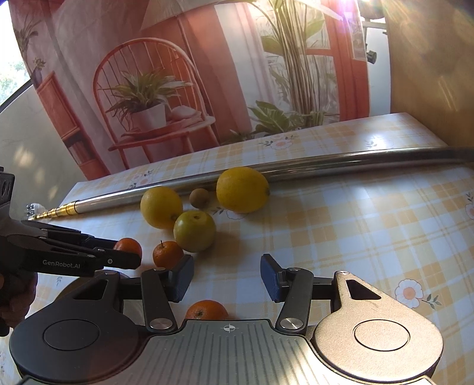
**Swiping on a touchscreen showing this image from the yellow lemon located at (160, 205) straight over to the larger lemon located at (242, 190), would the swipe go left or right?**
right

**If the yellow lemon located at (160, 205) had been mistakenly moved to exactly where the larger lemon located at (242, 190) is, which way would it need to go back in the image, left or right?**
left

